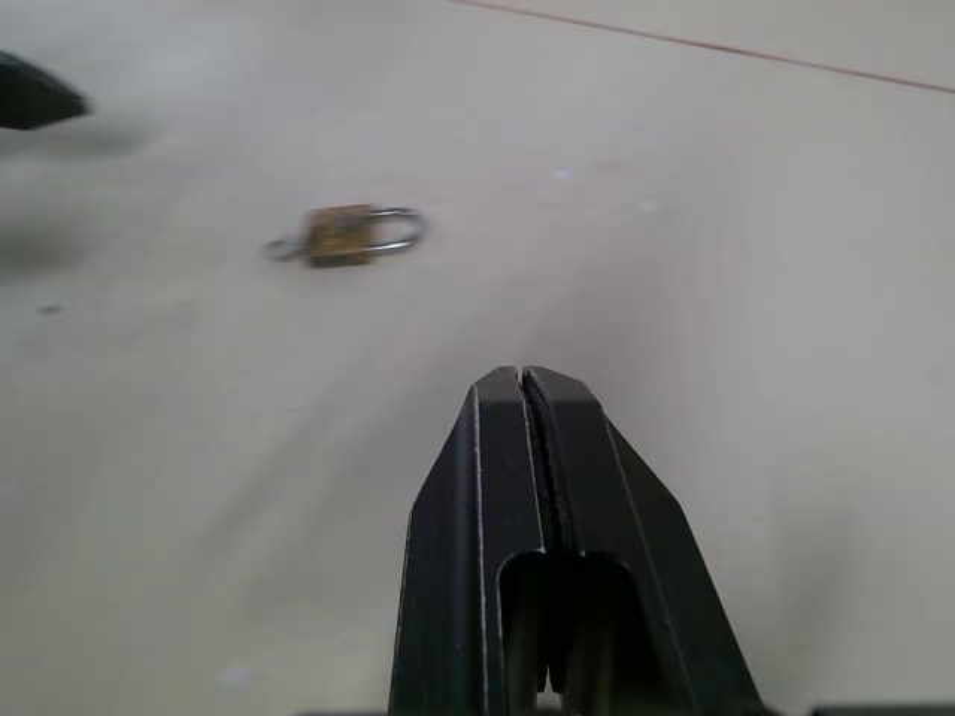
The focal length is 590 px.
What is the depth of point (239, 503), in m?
0.15
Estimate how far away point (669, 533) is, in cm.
6.3
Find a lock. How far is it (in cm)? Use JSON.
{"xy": [358, 234], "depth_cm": 20.5}
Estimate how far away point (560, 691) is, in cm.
6.5
